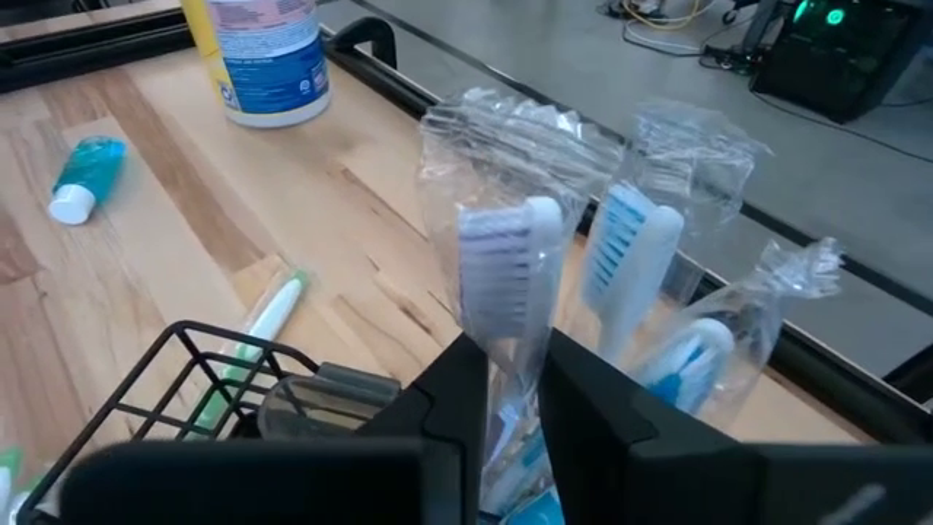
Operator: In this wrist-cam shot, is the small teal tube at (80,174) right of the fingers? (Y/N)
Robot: N
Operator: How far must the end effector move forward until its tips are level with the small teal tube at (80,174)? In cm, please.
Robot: 27.3 centimetres
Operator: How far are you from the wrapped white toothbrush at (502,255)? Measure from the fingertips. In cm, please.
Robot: 3.1 centimetres
